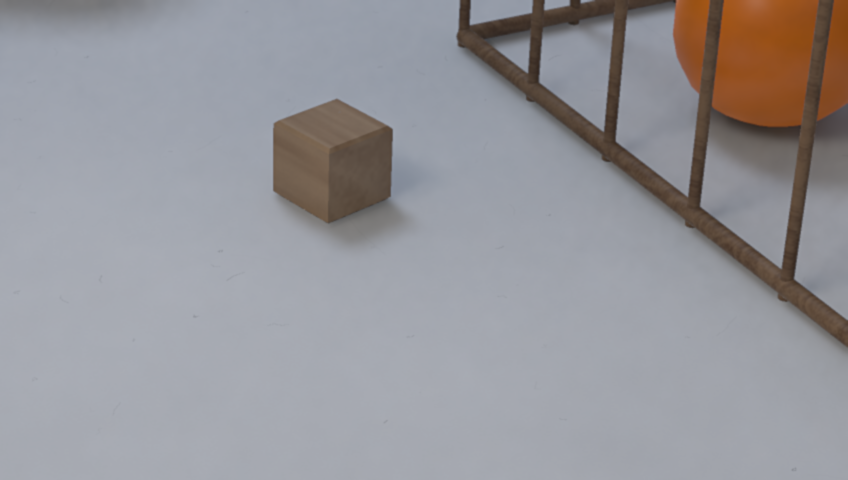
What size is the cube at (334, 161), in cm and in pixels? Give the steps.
True size ≈ 3.7 cm
Edges: (273, 161), (391, 161)
Size in pixels = 391 − 273 = 118 px
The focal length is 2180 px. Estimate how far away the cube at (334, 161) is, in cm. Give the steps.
Distance = focal length × true size ÷ size in pixels = 2180 × 3.7 ÷ 118 = 68.4 cm
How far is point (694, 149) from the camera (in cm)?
66.6
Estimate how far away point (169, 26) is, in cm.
79.3
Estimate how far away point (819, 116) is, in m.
0.724
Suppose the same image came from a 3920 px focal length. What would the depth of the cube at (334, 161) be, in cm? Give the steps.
Distance = focal length × true size ÷ size in pixels = 3920 × 3.7 ÷ 118 = 122.9 cm
